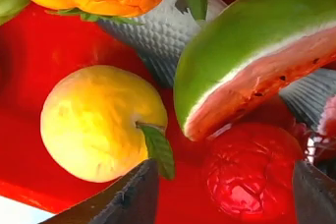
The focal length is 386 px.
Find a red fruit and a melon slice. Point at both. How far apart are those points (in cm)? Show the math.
Red fruit: pixel (254, 168), depth ~ 23.0 cm
Melon slice: pixel (273, 41), depth ~ 19.3 cm
Gap across the image ~ 6.9 cm
Depth gap = 23.0 - 19.3 = 3.7 cm
Total distance = sqrt(gap across the image**2 + depth gap**2) = sqrt(6.9**2 + 3.7**2) = 7.8 cm
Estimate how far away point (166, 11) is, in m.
0.230
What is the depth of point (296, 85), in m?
0.257
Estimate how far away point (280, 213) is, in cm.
23.6
